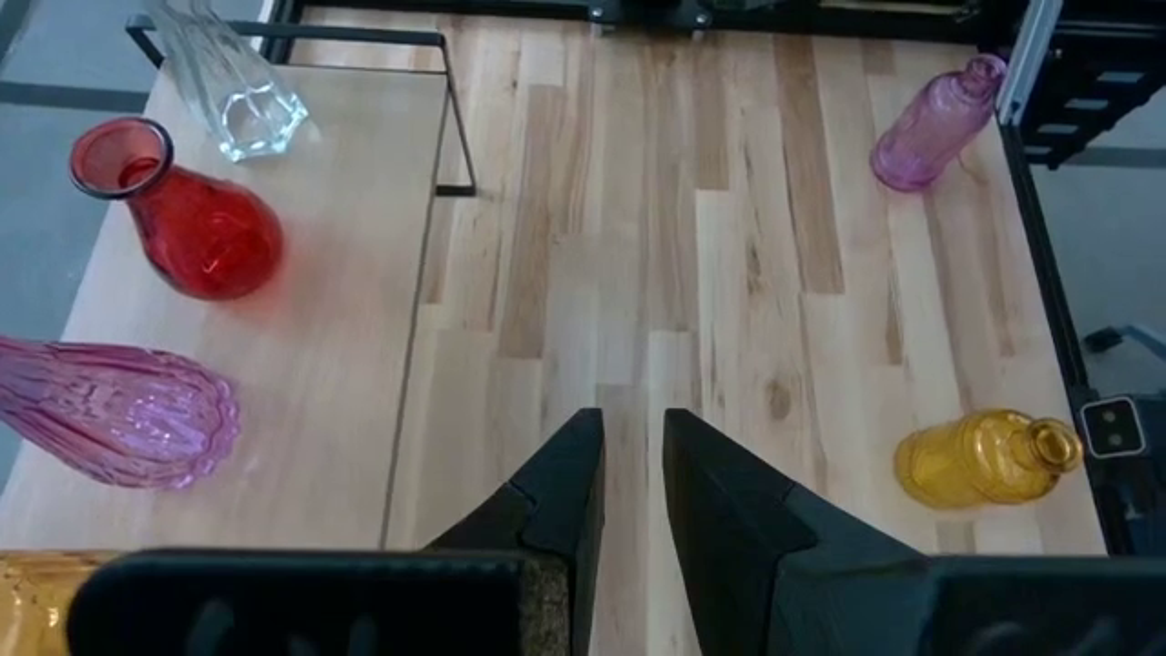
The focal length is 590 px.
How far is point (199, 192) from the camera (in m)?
0.296
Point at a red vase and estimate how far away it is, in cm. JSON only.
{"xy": [208, 226], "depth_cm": 30.6}
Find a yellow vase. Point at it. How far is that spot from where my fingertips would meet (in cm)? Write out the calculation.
Where the fingertips would meet: pixel (641, 436), depth: about 11.0 cm
Yellow vase: pixel (990, 458), depth: about 38.2 cm
Forward = object depth - fingertip depth = 38.2 - 11.0 = 27.2 cm
Right of the fingertips: about 25.4 cm
Down from the fingertips: about 6.3 cm
Total distance = sqrt(forward^2 + right^2 + down^2) = sqrt(27.2^2 + 25.4^2 + 6.3^2) = 37.7 cm
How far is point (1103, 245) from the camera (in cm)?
155.7
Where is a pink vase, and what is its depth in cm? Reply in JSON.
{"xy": [122, 409], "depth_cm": 26.2}
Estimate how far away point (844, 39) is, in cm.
63.6
